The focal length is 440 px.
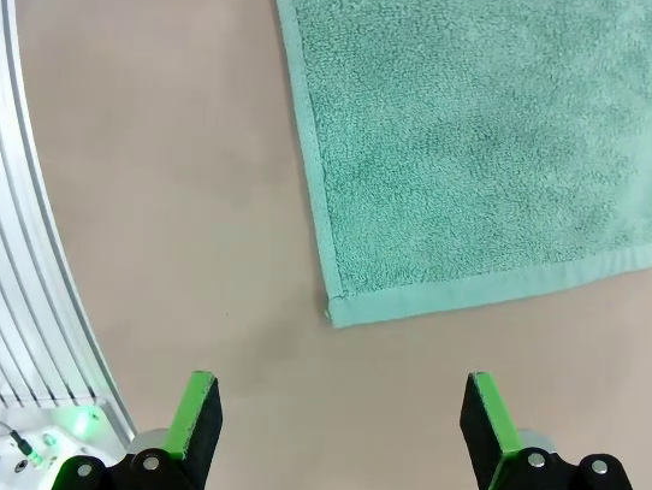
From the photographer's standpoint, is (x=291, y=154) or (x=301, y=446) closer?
(x=291, y=154)

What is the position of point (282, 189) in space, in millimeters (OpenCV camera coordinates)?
(-20, -26, 201)

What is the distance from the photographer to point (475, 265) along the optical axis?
21.8cm

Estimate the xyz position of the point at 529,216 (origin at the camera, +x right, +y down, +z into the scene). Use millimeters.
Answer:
(106, -16, 211)

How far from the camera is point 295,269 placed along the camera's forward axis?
215mm

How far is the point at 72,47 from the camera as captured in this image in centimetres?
17.0

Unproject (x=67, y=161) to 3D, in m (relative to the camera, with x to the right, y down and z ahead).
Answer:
(-0.128, -0.043, 0.189)

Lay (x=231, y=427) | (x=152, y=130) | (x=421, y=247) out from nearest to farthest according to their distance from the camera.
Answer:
1. (x=152, y=130)
2. (x=421, y=247)
3. (x=231, y=427)

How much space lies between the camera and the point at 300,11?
17.3 cm

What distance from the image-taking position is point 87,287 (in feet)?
0.697

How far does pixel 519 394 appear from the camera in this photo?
0.252 metres

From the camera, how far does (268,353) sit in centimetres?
23.2

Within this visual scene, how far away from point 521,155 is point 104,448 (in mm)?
490

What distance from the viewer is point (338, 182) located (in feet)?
0.657

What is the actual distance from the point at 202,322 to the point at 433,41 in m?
0.180

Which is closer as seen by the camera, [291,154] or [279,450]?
[291,154]

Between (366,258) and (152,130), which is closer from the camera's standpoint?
(152,130)

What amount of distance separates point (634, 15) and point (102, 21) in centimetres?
27.3

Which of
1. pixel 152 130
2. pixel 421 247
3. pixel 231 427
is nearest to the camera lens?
pixel 152 130

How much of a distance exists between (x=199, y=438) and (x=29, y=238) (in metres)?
0.344

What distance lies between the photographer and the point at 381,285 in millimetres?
220

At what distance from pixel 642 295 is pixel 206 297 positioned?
0.889 feet

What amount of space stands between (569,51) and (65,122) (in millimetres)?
252
